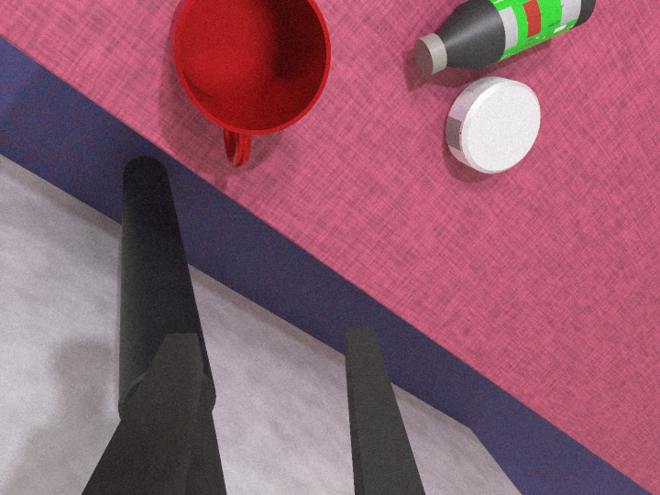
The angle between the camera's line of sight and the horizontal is 57°.
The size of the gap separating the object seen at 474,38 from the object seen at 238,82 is 100 mm.
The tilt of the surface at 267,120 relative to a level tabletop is 89°.
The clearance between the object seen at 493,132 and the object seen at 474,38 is 18 mm.
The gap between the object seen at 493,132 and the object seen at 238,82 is 159 mm.
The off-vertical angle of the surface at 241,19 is 90°.
